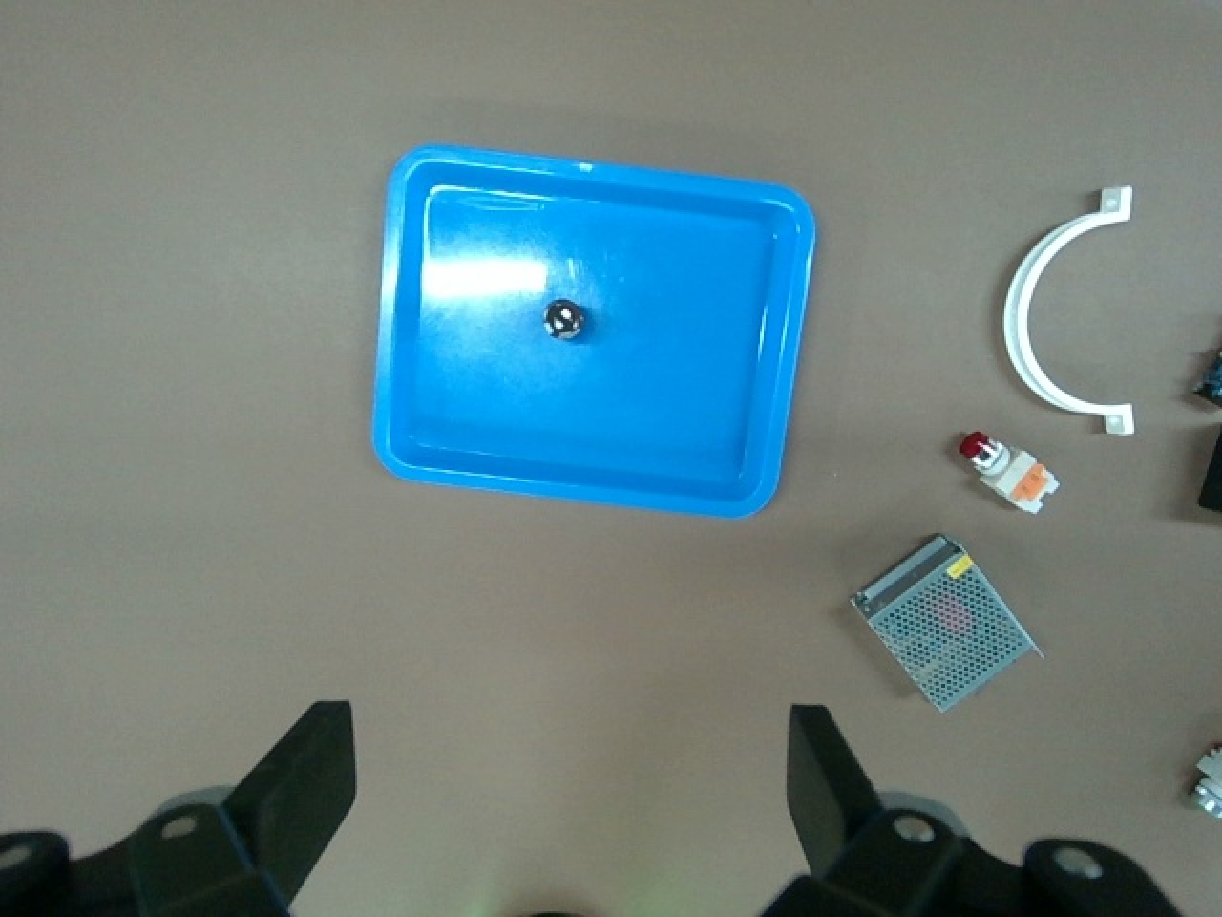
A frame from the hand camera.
From this view, does the blue tray @ (659, 409) appear narrower than 200 millimeters?
A. No B. Yes
A.
To land on the white curved strip, should the blue tray @ (659, 409) move up or down on screen?
A. down B. up
B.
Measured against the blue tray @ (659, 409), does the white curved strip sit left or right in the frame?
A. left B. right
B.
